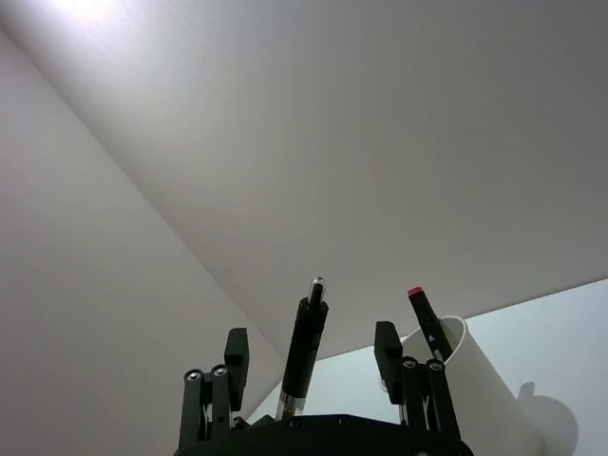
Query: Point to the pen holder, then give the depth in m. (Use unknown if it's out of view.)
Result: (469, 381), 0.27 metres
